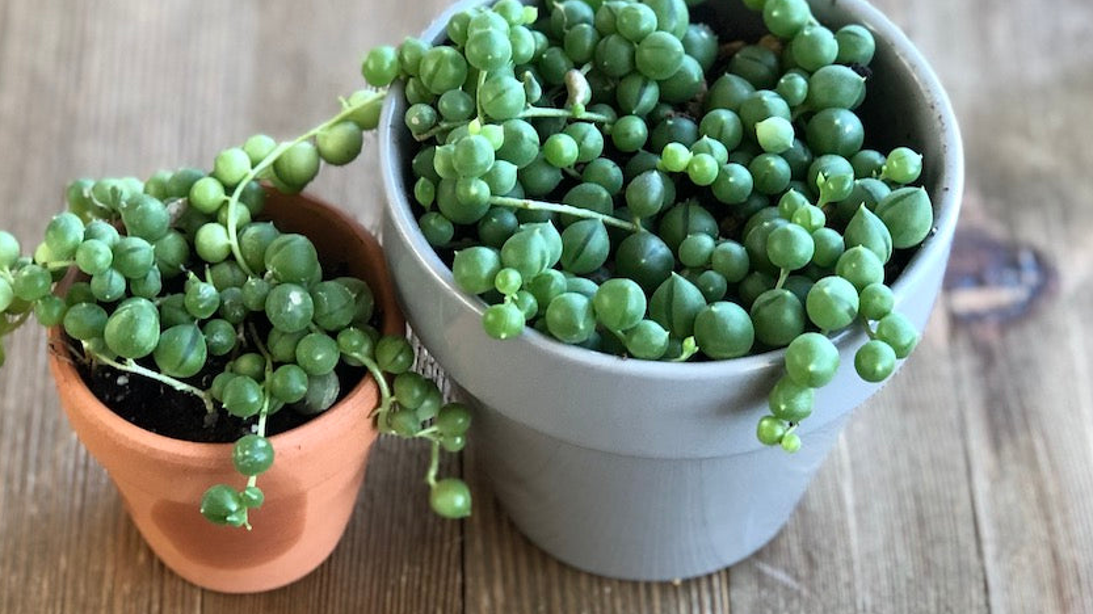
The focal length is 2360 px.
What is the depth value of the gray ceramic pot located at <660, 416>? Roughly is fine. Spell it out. Forty-one centimetres.
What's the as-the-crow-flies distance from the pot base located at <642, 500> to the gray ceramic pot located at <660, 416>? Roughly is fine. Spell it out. Five centimetres.
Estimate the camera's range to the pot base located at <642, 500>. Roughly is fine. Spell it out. Forty-five centimetres.
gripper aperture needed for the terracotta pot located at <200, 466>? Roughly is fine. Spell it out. Seven centimetres.
